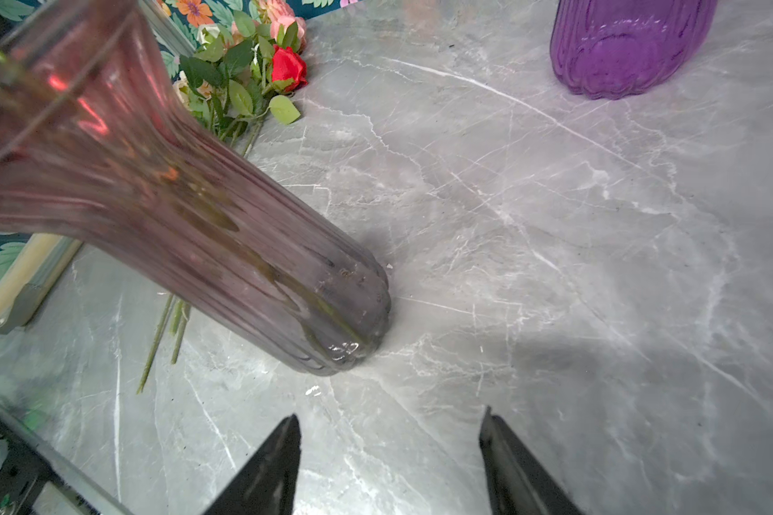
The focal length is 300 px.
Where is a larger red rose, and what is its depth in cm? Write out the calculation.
Location: (289, 65)
Opposite edges: (272, 69), (306, 69)
Size in pixels = 306 - 272 = 34 px
Physical size ≈ 4.7 cm
Distance = focal length · physical size / size in pixels = 300 · 4.7 / 34 = 41.5 cm
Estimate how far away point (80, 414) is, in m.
0.33
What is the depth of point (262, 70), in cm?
44.6
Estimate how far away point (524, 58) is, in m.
0.31
